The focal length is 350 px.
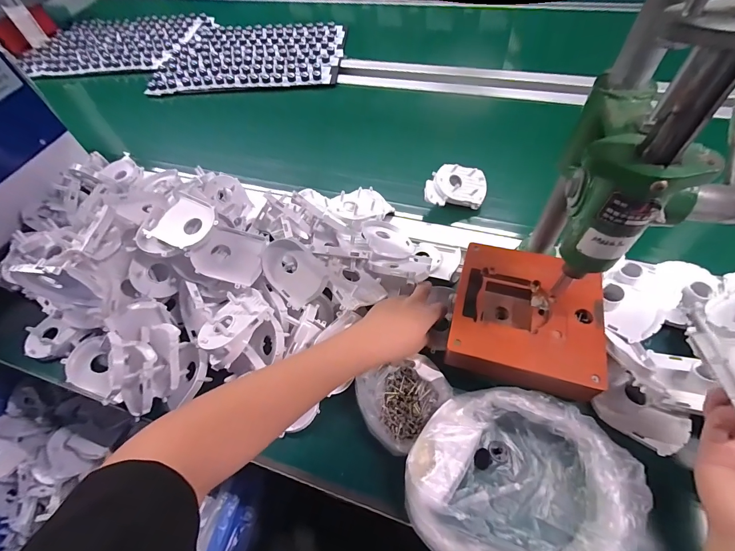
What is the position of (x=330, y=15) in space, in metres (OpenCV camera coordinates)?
(-0.122, -0.854, 1.134)

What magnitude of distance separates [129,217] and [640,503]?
0.626 m

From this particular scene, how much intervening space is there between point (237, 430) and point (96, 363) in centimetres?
26.0

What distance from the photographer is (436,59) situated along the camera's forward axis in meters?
1.140

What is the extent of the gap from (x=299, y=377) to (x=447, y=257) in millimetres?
284

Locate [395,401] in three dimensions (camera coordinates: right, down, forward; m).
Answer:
(0.031, 0.141, 0.390)

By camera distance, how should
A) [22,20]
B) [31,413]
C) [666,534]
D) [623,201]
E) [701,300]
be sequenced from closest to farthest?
[623,201], [666,534], [701,300], [31,413], [22,20]

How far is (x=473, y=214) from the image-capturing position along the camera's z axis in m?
0.569

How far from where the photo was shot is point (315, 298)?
0.424m

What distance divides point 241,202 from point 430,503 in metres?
0.487

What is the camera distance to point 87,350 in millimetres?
422

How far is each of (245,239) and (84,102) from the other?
1.106m

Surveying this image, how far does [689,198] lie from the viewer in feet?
0.809

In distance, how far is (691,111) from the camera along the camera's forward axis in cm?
18.8

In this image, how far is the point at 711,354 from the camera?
270 mm

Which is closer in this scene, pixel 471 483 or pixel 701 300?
pixel 471 483

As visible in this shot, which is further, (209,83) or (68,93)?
(68,93)

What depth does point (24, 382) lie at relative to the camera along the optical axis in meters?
0.615

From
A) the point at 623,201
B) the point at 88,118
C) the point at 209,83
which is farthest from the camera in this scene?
the point at 88,118

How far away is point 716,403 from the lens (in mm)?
296

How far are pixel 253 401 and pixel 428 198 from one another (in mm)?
385

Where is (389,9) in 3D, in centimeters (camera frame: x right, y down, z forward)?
(6.9, -84.0, 109.3)

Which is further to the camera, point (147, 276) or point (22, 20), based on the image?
point (22, 20)
